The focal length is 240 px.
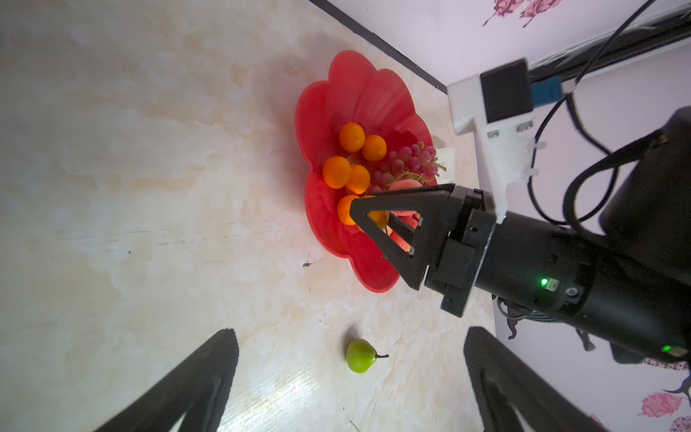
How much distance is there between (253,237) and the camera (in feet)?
0.716

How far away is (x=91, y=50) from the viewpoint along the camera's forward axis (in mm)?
156

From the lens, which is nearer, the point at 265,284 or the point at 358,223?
the point at 358,223

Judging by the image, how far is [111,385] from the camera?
14.9 centimetres

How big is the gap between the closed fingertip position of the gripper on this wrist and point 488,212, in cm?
10.2

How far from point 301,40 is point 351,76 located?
74mm

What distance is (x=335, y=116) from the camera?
0.282 metres

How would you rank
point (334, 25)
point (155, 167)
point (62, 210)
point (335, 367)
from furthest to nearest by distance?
point (334, 25) > point (335, 367) > point (155, 167) > point (62, 210)

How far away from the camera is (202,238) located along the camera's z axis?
7.49 inches

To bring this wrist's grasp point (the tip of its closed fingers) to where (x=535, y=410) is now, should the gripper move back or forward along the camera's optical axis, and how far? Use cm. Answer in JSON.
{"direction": "back", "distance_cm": 3.3}

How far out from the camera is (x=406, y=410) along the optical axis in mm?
346

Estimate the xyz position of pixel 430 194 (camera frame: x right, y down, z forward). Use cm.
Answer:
(5.5, -0.7, 16.2)

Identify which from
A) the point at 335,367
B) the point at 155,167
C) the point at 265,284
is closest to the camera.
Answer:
the point at 155,167

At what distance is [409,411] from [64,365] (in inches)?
15.01

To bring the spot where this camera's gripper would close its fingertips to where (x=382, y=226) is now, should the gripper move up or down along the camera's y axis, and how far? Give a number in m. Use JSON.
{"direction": "up", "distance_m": 0.034}

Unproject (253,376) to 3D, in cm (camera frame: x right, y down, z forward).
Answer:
(-8.2, 13.6, 20.6)

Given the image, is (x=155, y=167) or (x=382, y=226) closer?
(x=155, y=167)

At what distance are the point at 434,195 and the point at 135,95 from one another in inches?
8.53

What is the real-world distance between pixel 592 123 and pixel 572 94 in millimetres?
600

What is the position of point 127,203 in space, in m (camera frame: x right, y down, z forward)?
(-0.148, -0.002, 0.162)

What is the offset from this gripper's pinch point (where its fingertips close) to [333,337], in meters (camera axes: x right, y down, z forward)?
(-0.017, 0.086, 0.175)

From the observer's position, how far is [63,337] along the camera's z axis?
138 millimetres

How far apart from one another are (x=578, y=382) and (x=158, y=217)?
0.890 m

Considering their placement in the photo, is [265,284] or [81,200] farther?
[265,284]

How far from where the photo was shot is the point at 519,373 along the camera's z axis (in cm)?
6.8

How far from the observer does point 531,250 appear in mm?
149

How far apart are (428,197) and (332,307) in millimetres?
173
